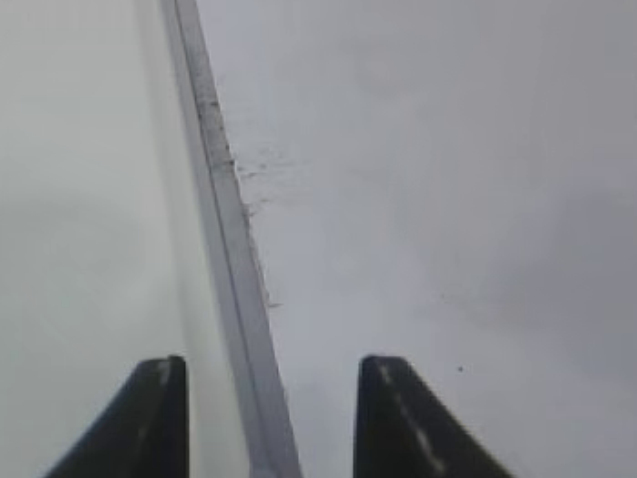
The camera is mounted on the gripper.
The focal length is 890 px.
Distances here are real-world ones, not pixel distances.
(1) what is distance between pixel (10, 231) and pixel (201, 220)
Solution: 82 millimetres
(2) Estimate the camera's range to pixel (171, 100).
Solution: 425 millimetres
(3) Can you tell how far pixel (261, 457) is from the camera?
Solution: 315 millimetres
